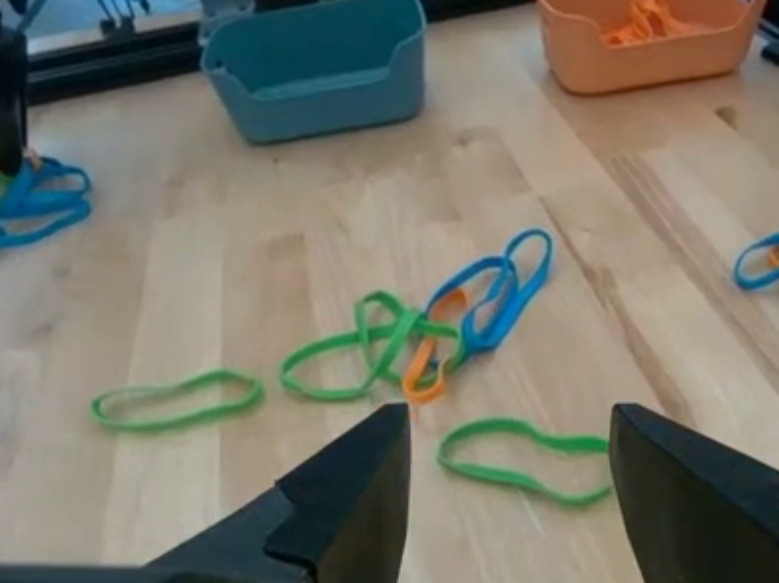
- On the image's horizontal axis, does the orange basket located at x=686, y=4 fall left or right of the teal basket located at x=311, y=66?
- Right
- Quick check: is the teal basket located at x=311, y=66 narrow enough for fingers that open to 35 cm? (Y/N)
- Y
